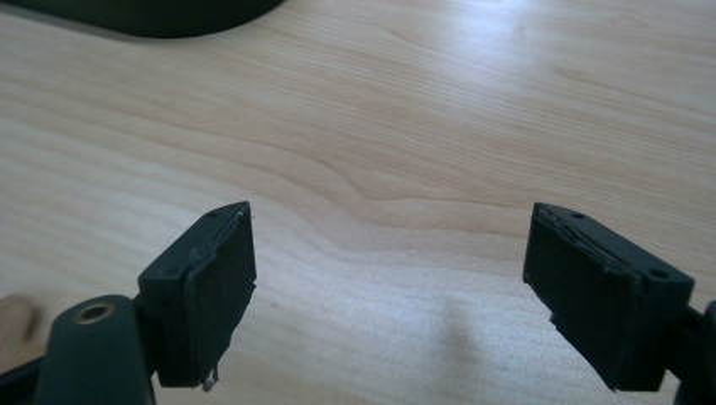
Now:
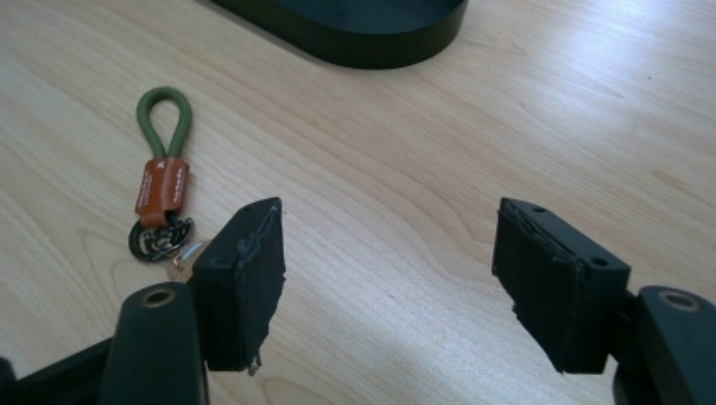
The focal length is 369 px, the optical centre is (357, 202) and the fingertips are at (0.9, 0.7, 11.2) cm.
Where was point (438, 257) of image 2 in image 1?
[326, 235]
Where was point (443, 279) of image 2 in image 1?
[338, 261]
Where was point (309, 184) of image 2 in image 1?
[143, 190]
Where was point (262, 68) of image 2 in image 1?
[61, 62]
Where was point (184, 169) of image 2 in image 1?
out of view
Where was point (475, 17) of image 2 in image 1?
out of view
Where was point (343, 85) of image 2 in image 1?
[174, 59]
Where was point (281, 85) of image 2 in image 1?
[90, 77]
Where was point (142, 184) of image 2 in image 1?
out of view
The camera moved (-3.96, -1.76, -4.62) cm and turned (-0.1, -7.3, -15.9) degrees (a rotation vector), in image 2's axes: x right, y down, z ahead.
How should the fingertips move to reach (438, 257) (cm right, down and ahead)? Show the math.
Match in image 1: (326, 235)
Lens distortion: small
Corrected for the turn = (326, 235) rotated by (0.1, 7.3, 15.9) degrees = (365, 231)
Shift in x = 365 - 438 = -73 px
Pixels from centre = 365 - 357 = 8 px
Depth = (focal length * move right - pixels from centre * move ahead) / shift = (369 * (-3.96) - 8 * (-4.62)) / (-73) = (-1461.24 - (-36.96)) / (-73) = -1424.28 / (-73) = 19.5 cm
Right of the camera = (x - centre x) * depth / focal length = (438 - 357) * 19.5 / 369 = 4.3 cm
Down from the camera = (y - centre y) * depth / focal length = (257 - 202) * 19.5 / 369 = 2.9 cm
From the fingertips = (right, down, depth) - fingertips = (4.3, 2.9, 19.5) - (0.9, 0.7, 11.2) = (3.4, 2.2, 8.3) cm
Is that point where the fingertips would close? no
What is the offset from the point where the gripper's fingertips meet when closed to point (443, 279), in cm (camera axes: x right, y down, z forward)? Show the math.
Match in image 1: (338, 261)
Lens distortion: small
Corrected for the turn = (338, 261) rotated by (0.1, 7.3, 15.9) degrees = (369, 259)
Shift in x = 369 - 443 = -74 px
Pixels from centre = 369 - 357 = 12 px
Depth = (focal length * move right - pixels from centre * move ahead) / shift = (369 * (-3.96) - 12 * (-4.62)) / (-74) = (-1461.24 - (-55.44)) / (-74) = -1405.8 / (-74) = 19.0 cm
Right of the camera = (x - centre x) * depth / focal length = (443 - 357) * 19.0 / 369 = 4.4 cm
Down from the camera = (y - centre y) * depth / focal length = (279 - 202) * 19.0 / 369 = 4.0 cm
From the fingertips = (right, down, depth) - fingertips = (4.4, 4.0, 19.0) - (0.9, 0.7, 11.2) = (3.5, 3.3, 7.8) cm
Is that point where the fingertips would close? no
